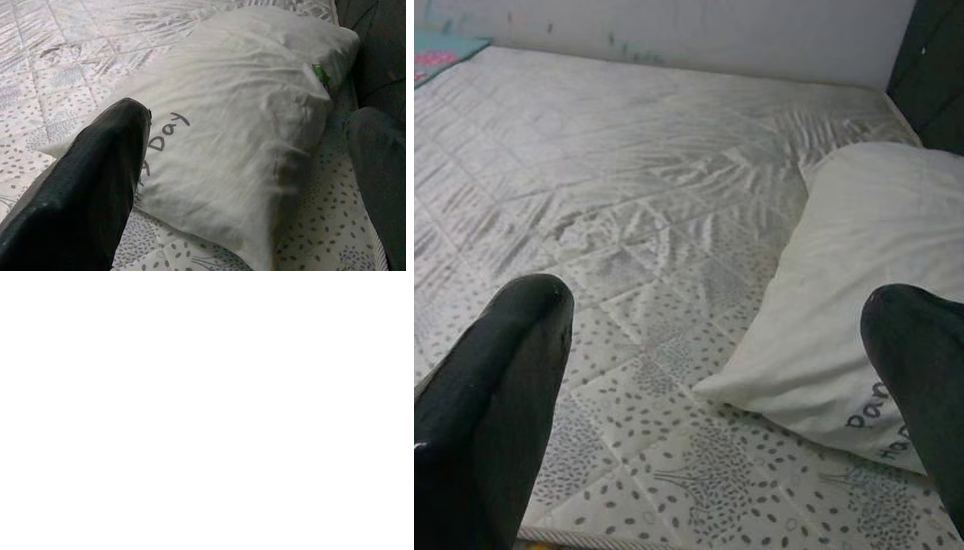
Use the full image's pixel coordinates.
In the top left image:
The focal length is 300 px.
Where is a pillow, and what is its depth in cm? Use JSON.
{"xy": [237, 77], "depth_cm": 44.3}
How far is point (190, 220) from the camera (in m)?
0.356
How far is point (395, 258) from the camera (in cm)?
7.5
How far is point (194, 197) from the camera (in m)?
0.347
